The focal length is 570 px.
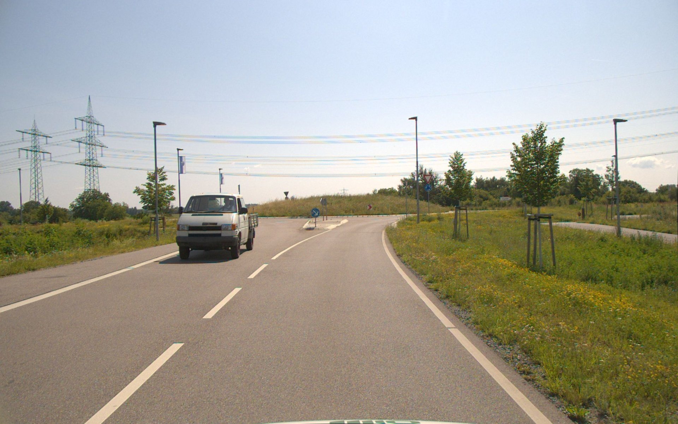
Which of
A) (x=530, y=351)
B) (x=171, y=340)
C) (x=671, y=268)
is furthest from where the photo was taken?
(x=671, y=268)

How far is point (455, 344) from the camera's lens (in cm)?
645

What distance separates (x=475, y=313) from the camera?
8083 mm

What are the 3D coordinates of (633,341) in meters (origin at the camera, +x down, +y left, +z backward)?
(1.41, -3.23, -6.38)

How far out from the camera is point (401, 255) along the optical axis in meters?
17.9

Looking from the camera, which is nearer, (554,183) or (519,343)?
(519,343)

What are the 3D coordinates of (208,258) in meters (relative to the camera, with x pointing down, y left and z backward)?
(1.44, 4.13, -17.35)

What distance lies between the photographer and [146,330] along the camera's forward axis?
720cm

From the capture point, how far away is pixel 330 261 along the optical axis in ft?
52.4

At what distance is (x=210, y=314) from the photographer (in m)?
8.20

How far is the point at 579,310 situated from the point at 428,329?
7.09ft

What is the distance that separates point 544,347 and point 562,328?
88 cm

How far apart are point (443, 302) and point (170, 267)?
27.0ft

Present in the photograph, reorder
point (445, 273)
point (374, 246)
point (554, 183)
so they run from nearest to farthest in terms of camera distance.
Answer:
1. point (445, 273)
2. point (554, 183)
3. point (374, 246)

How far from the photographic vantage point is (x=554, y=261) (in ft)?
53.5

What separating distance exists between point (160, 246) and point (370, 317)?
17109 mm

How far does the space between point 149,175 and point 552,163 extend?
72.4ft

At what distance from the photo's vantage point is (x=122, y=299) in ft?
31.4

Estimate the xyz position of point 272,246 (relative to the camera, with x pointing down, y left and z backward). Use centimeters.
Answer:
(140, 277, -2180)

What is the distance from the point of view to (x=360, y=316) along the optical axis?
8011 millimetres

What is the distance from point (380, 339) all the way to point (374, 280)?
5.15 metres

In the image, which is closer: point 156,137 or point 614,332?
point 614,332

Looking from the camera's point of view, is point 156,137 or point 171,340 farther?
point 156,137
